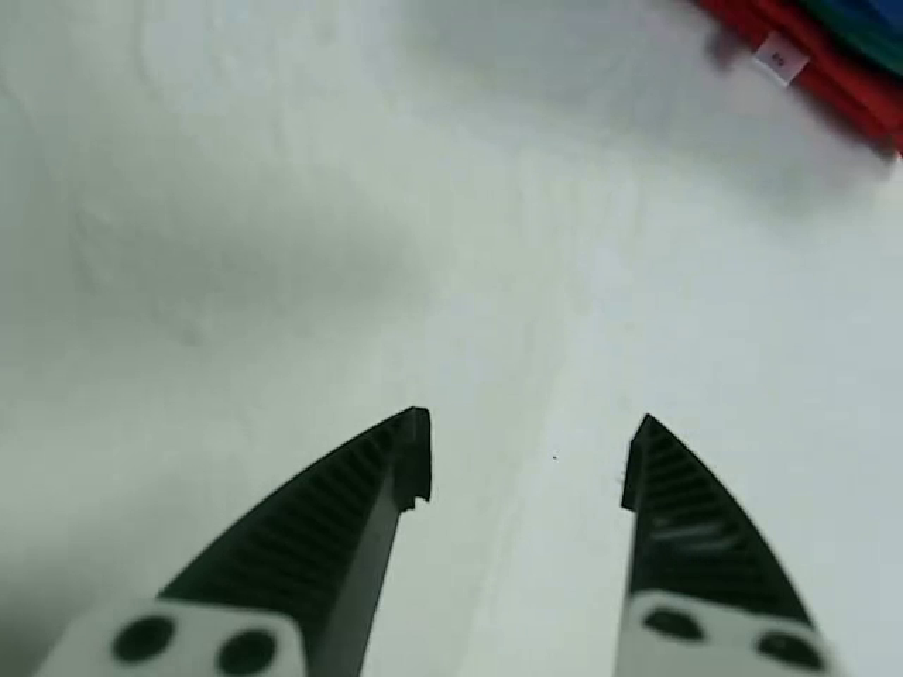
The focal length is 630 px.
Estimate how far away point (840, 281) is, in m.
0.222
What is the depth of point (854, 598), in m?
0.226
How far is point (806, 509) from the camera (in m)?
0.221
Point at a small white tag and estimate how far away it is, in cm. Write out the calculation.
Pixel: (779, 59)
Endpoints: (760, 44), (798, 74)
Span in the image = sqrt((798 - 760)**2 + (74 - 44)**2) = 48 px
Real span ~ 1.5 cm
Distance from the camera = focal length * real span / span in the image = 630 * 1.5 / 48 = 19.7 cm
